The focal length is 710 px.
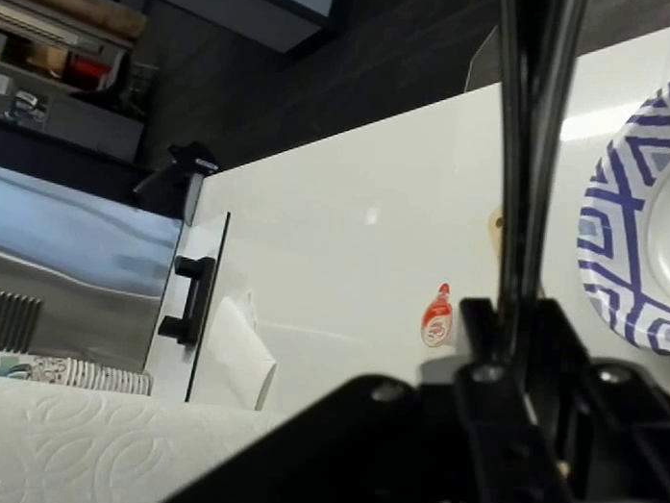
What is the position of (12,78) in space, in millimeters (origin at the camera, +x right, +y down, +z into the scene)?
(-2603, -1400, 5988)

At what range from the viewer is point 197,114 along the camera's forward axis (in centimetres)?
542.0

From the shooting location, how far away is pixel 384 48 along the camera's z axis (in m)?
2.862

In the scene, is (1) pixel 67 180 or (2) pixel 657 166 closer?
(2) pixel 657 166

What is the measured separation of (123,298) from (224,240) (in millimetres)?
321

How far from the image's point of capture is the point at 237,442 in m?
0.358

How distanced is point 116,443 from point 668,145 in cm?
32.2

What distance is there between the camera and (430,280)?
1.890 feet

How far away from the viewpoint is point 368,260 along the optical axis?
67.8 centimetres

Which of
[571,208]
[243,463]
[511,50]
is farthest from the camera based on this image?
[571,208]

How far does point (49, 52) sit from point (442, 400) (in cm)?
658.5

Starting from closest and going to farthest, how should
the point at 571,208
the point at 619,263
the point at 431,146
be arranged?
the point at 619,263 → the point at 571,208 → the point at 431,146

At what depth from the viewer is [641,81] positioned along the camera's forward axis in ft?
1.418

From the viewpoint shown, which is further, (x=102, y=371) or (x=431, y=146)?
(x=102, y=371)

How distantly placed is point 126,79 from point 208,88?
1.450 metres

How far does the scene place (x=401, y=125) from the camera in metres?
0.696

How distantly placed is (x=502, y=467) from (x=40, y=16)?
6602mm

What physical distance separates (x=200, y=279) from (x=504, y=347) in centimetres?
97.0

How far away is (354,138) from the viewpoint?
0.783 metres

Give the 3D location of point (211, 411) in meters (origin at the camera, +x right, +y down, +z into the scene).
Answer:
(-0.065, 0.085, 0.377)

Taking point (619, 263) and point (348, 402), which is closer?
point (348, 402)

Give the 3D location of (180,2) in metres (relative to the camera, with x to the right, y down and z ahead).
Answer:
(-0.711, -1.153, 3.382)

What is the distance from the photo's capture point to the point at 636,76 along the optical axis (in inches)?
17.21
